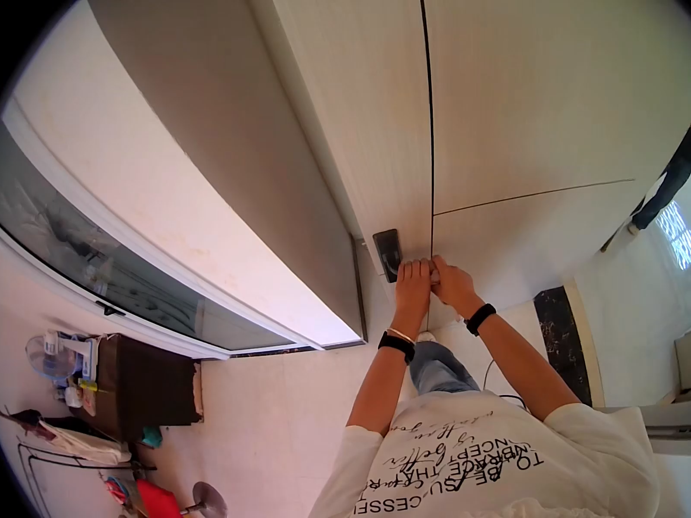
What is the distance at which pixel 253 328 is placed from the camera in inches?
65.60

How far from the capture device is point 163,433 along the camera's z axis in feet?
5.487

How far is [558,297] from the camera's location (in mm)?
1395

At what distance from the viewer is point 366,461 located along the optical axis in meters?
0.259

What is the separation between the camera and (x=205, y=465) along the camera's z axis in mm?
1473

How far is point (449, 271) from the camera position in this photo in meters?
0.529

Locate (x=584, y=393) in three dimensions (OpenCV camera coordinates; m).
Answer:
(1.480, 0.824, 1.001)

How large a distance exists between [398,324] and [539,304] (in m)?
1.510

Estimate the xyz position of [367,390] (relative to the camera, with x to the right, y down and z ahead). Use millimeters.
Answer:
(31, 204, 381)

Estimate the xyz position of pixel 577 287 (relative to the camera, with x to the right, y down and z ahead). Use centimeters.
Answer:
(153.2, 15.5, 127.6)

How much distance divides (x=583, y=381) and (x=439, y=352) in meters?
1.075

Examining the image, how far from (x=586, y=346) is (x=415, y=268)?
1.596 meters

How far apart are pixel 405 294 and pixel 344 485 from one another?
0.375 metres

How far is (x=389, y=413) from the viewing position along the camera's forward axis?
359 mm

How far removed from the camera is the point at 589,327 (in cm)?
115.2

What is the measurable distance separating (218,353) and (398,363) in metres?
1.884

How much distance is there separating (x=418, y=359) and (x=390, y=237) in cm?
107.0

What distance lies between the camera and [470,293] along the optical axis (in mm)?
501
